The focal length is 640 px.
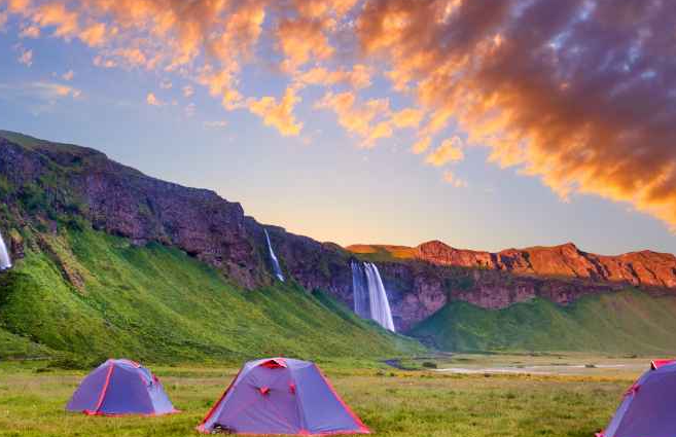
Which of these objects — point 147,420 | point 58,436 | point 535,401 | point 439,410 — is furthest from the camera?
point 535,401

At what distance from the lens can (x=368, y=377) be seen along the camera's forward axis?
2457 inches

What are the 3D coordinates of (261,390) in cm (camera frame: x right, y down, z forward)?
(-236, 505, 1920)

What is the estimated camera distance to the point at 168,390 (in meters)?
37.3

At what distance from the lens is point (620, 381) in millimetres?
59200

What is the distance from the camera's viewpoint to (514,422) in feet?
79.4

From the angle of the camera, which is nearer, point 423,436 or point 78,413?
point 423,436

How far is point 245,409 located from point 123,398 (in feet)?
24.6

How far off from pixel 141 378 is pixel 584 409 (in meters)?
18.3

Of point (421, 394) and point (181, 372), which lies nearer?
point (421, 394)

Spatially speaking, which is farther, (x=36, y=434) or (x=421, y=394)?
(x=421, y=394)

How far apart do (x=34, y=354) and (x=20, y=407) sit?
5459cm

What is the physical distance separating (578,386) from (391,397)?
20806 millimetres

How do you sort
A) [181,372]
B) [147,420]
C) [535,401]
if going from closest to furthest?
[147,420] → [535,401] → [181,372]

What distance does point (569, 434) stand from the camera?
21186mm

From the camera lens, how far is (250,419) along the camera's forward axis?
1878 centimetres

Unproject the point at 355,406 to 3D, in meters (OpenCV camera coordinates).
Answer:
(0.52, 7.99, 28.53)

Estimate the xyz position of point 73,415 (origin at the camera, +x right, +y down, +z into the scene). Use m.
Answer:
(-9.84, 7.33, 22.96)

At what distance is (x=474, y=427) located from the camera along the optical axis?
22.6m

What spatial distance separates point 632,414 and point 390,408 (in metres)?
10.7

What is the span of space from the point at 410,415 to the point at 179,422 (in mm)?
8741

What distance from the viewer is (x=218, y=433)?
1832 cm

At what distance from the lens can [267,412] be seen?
18.9 meters
